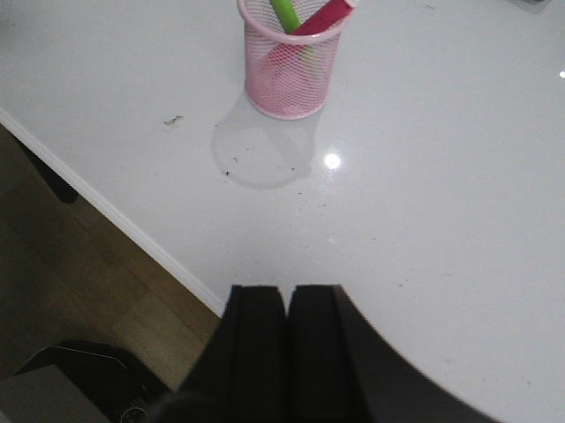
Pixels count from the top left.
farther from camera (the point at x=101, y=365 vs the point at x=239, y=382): the point at x=101, y=365
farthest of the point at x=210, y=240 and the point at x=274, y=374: the point at x=210, y=240
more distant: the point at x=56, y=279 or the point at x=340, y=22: the point at x=56, y=279
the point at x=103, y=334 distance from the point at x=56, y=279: 7.9 inches
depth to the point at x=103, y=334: 43.1 inches
